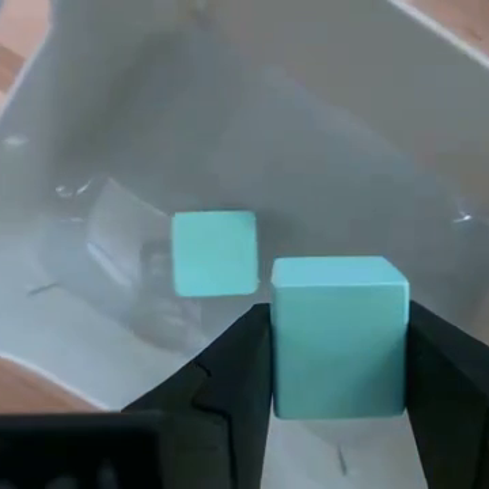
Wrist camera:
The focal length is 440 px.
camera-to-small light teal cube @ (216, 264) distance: 15.7 cm.
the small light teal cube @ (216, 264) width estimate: 3.0 cm.
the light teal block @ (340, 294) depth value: 9.3 cm.
